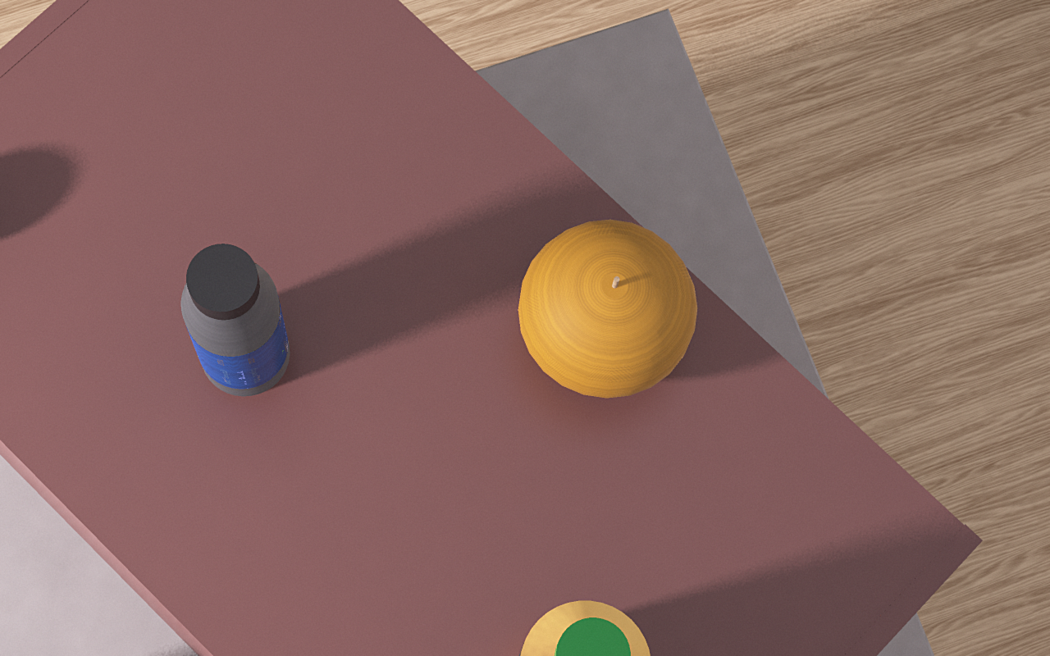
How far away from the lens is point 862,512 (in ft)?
3.324

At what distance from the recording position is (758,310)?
1473 millimetres

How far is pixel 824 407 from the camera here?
1026mm

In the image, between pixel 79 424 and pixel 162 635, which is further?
pixel 162 635

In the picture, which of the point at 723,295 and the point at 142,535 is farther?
the point at 723,295

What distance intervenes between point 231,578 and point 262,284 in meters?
0.153

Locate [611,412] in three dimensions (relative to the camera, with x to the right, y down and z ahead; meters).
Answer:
(0.041, 0.041, 1.020)

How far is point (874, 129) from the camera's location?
7.242 ft

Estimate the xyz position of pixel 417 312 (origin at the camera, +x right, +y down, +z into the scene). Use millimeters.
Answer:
(-52, -7, 1029)

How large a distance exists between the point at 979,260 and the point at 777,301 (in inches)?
29.84

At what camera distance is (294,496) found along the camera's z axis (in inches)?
39.45

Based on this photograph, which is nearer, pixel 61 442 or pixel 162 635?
pixel 61 442

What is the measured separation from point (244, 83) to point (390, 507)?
22.5cm

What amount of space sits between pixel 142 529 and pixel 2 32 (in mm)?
1310

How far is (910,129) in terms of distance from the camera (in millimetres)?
2209

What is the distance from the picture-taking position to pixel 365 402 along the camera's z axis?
1016 mm

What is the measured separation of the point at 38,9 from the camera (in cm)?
219.8

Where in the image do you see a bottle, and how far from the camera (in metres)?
(235, 321), 0.913 metres
